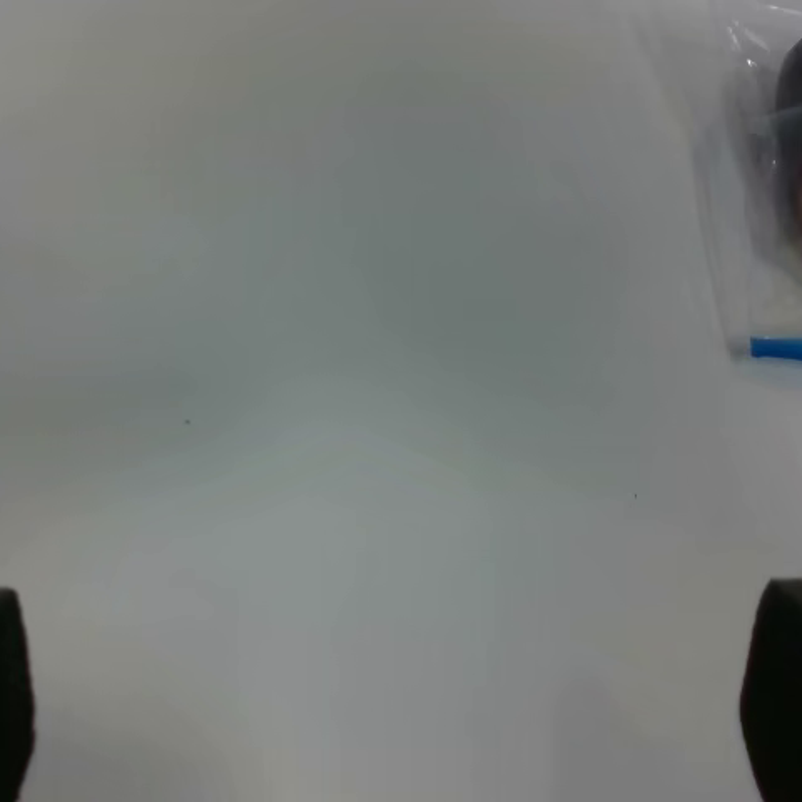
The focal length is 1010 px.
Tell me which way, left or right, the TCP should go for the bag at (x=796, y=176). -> right
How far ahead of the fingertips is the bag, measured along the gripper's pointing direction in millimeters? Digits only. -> 398
